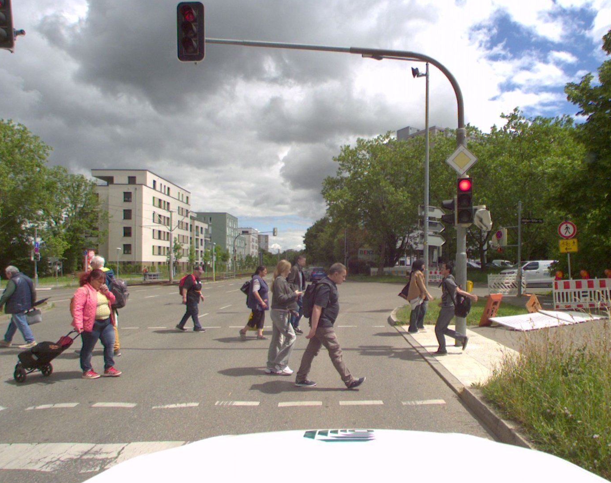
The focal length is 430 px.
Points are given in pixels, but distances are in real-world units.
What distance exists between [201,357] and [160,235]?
7874cm

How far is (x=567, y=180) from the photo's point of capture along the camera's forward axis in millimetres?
15177

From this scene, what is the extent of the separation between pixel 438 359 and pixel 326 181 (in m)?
39.9

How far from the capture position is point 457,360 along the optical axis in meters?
6.56

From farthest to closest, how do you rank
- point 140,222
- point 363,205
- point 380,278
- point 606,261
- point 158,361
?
point 140,222
point 363,205
point 380,278
point 606,261
point 158,361

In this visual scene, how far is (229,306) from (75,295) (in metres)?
10.7

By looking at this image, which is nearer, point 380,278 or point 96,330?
point 96,330

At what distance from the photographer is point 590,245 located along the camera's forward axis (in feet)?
58.8

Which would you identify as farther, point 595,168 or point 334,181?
point 334,181

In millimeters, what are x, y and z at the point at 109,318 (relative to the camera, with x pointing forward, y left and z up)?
(6506, 2874, -1129)

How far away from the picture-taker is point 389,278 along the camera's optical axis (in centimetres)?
4087

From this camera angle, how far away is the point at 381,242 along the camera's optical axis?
46258mm

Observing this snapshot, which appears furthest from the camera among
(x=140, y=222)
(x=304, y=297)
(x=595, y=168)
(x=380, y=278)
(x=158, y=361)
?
(x=140, y=222)

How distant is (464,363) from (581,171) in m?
12.3

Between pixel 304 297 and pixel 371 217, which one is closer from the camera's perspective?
pixel 304 297

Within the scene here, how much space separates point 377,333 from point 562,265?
12906 millimetres

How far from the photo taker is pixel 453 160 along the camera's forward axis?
784cm

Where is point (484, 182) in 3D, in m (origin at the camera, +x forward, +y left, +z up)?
(34.12, -14.48, 4.67)

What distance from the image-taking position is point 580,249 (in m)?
17.4

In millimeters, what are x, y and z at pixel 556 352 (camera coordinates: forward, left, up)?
(4210, -2587, -1127)

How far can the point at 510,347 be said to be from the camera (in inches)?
176

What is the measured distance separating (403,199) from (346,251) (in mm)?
19566

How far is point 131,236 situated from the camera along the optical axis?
7375 centimetres
